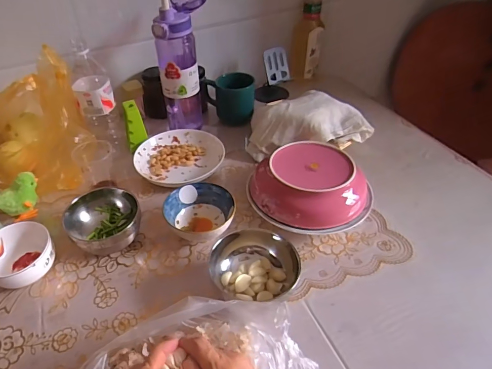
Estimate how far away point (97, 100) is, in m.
0.615
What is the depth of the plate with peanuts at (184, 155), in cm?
69.1
